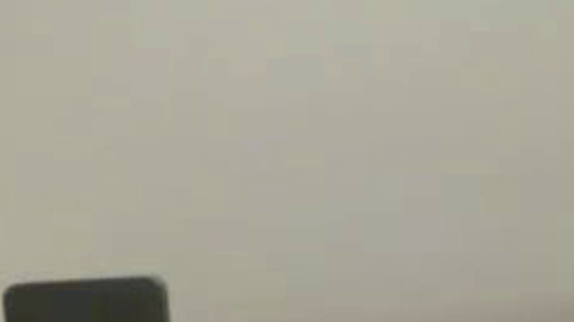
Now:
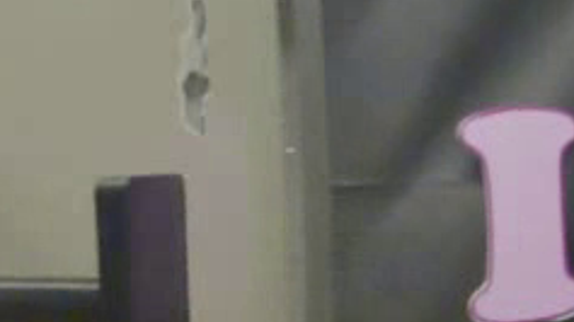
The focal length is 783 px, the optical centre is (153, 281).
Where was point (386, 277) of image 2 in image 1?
out of view
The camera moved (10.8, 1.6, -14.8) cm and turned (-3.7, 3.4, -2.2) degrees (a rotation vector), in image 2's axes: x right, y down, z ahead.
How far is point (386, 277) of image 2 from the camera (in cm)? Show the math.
Same point in image 1: out of view, so can't triangulate
Depth ~ 82.4 cm
